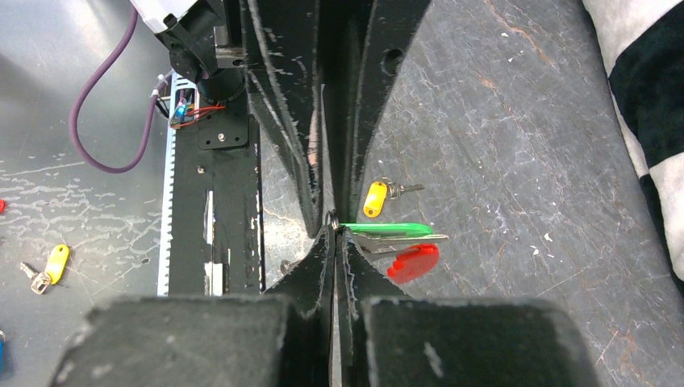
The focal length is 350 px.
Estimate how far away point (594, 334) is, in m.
0.389
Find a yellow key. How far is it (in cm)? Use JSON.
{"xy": [58, 258], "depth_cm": 43.1}
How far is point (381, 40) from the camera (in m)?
0.116
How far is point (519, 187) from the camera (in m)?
0.449
